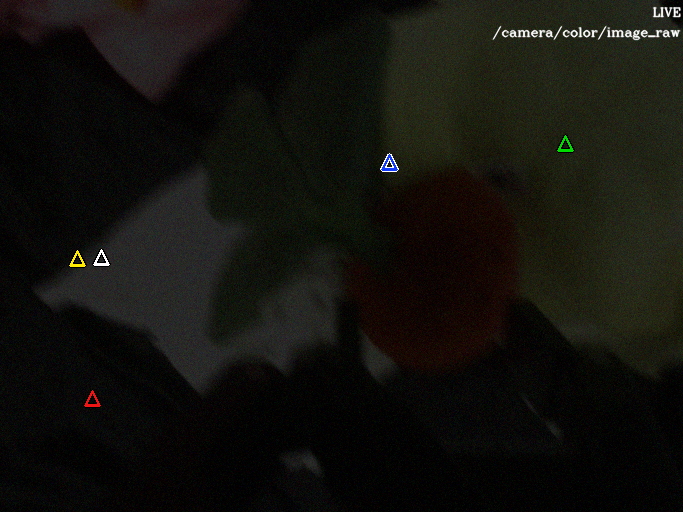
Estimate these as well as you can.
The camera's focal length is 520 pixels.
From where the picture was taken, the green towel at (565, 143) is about 21.8cm away.
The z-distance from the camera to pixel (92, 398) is 33.9cm.
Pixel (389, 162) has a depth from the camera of 24.8cm.
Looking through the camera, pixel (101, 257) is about 31.1cm away.
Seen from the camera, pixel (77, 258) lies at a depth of 31.6cm.
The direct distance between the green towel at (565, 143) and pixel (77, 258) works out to 27.6cm.
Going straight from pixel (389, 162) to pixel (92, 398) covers 24.8cm.
